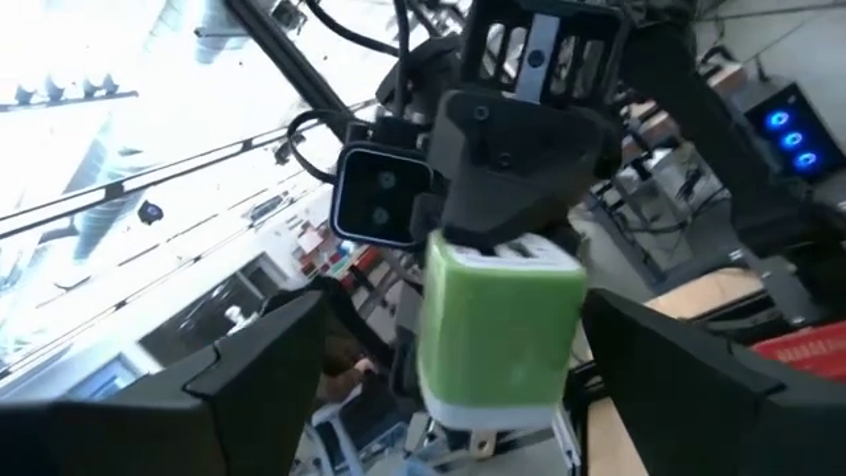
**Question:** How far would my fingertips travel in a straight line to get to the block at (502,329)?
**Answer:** Roughly 12 mm.

